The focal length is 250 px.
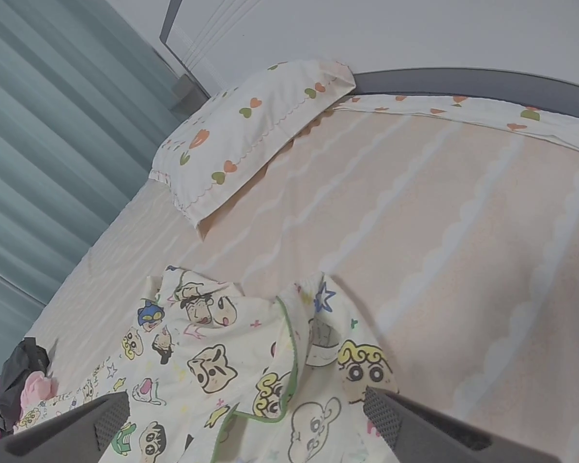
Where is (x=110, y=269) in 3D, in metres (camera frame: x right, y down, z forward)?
(-0.492, 0.092, 0.574)

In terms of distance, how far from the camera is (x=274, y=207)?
33.8 centimetres

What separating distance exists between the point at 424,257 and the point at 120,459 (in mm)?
362

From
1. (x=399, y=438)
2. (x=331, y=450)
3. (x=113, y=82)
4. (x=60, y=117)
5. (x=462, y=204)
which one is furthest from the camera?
(x=113, y=82)

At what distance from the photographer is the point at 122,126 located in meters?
1.174

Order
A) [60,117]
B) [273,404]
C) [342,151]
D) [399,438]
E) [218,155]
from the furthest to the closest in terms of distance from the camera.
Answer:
1. [60,117]
2. [218,155]
3. [342,151]
4. [273,404]
5. [399,438]

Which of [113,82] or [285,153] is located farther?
[113,82]

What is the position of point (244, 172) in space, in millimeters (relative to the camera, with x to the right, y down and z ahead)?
(-70, -97, 402)

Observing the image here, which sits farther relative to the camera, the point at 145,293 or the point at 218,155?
the point at 218,155

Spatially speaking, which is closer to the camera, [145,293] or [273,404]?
[273,404]

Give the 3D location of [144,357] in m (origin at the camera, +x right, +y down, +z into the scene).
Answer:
(-0.178, 0.155, 0.252)

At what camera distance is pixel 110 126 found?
113.4cm

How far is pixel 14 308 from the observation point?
965 millimetres

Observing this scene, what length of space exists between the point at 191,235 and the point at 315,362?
0.323 meters

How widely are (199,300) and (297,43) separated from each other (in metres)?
0.543

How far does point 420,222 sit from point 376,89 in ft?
1.102

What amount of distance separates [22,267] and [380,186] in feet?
6.098

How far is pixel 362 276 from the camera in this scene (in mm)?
208

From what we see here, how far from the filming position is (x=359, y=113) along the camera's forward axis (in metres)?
0.408

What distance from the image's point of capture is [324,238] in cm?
25.8

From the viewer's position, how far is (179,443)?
153mm

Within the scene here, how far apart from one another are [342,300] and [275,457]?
0.119 metres

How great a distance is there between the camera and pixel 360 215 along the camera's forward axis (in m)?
0.255
